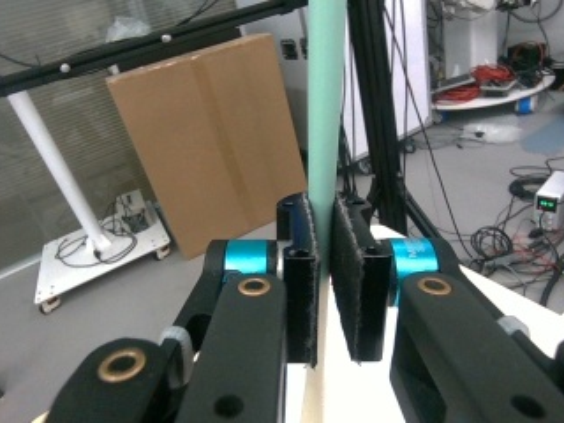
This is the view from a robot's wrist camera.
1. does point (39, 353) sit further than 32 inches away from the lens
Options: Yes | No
Yes
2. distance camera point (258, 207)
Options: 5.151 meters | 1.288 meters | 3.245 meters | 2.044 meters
2.044 meters
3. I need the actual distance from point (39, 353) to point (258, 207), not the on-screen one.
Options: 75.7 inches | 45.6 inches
45.6 inches
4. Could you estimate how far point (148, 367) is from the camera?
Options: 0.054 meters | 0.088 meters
0.054 meters
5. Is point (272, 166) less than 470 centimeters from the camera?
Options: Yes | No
Yes
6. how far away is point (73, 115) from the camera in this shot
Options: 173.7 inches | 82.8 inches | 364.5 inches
82.8 inches
